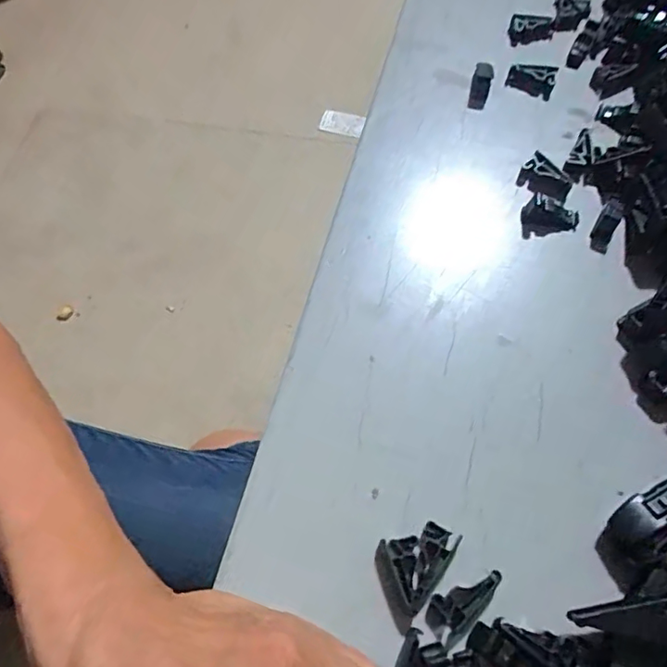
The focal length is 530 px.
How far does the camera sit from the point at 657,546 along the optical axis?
21.5 centimetres

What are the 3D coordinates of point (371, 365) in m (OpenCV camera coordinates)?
(0.019, 0.016, 0.267)

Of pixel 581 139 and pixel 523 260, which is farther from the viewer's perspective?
pixel 581 139

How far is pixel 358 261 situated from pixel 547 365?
112mm

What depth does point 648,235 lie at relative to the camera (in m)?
0.279

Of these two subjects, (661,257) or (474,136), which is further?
(474,136)

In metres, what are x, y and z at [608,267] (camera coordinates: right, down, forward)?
(0.149, -0.036, 0.289)

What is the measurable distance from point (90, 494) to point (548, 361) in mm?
232

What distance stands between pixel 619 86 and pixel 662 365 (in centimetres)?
20.1

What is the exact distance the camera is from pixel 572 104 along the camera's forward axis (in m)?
0.345

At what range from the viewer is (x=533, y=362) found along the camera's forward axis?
0.876 feet

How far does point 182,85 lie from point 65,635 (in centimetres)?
158.0

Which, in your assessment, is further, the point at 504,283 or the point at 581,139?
the point at 581,139

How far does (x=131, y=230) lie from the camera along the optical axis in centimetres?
101.6

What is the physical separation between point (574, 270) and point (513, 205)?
51mm

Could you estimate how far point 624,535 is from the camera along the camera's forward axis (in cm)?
21.9

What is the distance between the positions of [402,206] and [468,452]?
14.6 centimetres

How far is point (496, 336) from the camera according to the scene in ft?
0.896

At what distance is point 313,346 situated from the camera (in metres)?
0.269

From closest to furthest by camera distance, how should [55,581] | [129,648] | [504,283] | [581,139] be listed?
[129,648]
[55,581]
[504,283]
[581,139]

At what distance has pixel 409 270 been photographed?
293mm

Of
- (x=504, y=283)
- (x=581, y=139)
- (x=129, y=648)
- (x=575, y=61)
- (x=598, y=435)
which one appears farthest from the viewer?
(x=575, y=61)

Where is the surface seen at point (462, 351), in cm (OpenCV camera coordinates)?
(6.6, 0.9, 27.1)
